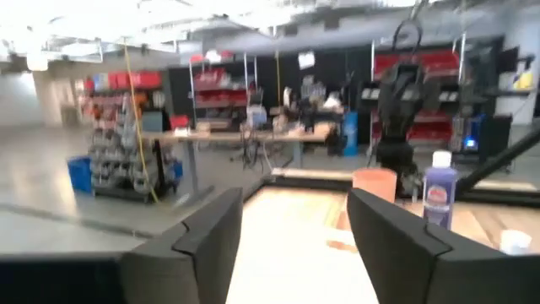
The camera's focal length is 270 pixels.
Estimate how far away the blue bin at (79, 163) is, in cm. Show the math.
Physical size ≈ 43.8 cm
Edge pixels: (78, 157), (80, 191)
Apparent size = sqrt((80 - 78)^2 + (191 - 157)^2) = 34 px
Distance from the camera = focal length * physical size / apparent size = 270 * 43.8 / 34 = 347.8 cm
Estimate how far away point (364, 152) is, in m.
4.23
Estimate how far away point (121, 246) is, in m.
2.17
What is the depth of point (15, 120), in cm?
472.3
